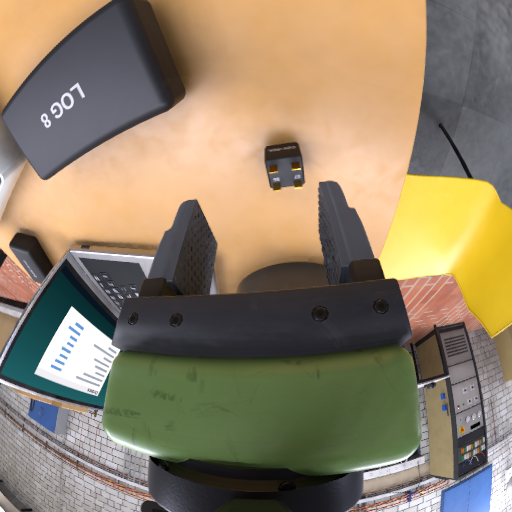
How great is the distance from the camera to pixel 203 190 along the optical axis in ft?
0.698

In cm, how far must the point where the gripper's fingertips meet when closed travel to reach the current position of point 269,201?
9.7

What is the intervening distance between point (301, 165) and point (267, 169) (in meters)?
0.025

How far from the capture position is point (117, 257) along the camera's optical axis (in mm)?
273

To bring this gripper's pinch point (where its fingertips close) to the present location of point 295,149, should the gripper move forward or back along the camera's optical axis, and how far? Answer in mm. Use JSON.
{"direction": "forward", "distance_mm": 32}

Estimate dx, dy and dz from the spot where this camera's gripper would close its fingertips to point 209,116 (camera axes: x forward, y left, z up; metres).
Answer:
(0.027, 0.039, 0.085)

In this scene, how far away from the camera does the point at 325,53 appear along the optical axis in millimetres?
114

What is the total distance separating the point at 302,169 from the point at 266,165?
0.088 ft

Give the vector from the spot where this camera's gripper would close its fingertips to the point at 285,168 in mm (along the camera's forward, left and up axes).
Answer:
(35, -18, 42)

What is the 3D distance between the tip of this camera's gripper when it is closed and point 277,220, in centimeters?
11.3

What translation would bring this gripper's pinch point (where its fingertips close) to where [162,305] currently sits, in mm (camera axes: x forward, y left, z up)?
(-56, 34, -39)

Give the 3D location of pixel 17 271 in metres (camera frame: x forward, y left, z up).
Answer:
(1.870, 2.998, -0.195)

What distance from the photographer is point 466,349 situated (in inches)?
88.33

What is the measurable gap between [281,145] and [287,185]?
0.107ft

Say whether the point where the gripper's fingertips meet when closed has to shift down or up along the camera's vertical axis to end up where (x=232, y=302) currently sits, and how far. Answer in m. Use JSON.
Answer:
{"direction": "down", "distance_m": 0.036}

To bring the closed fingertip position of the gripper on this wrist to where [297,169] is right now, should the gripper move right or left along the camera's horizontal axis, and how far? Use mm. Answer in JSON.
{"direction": "right", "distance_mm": 25}

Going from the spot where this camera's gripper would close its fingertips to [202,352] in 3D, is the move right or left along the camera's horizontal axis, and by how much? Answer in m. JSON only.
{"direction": "left", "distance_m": 0.018}

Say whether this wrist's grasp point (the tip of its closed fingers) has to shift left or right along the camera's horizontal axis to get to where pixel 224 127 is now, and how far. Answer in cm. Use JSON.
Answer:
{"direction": "left", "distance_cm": 2.8}

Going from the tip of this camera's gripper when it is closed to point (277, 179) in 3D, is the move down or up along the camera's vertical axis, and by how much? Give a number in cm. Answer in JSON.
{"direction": "up", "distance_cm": 3.6}

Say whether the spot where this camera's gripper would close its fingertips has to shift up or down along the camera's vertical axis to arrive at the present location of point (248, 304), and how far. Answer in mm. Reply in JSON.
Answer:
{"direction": "down", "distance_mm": 36}
